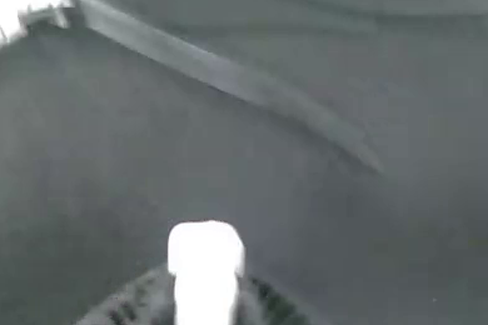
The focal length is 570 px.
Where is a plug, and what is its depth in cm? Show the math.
Pixel: (204, 299)
Edge pixels: (173, 298), (238, 298)
Span in the image = 238 - 173 = 65 px
Real span ≈ 1.4 cm
Depth = focal length · real span / span in the image = 570 · 1.4 / 65 = 12.3 cm
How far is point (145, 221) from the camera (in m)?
0.20
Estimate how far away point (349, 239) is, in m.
0.20
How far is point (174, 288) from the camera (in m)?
0.12
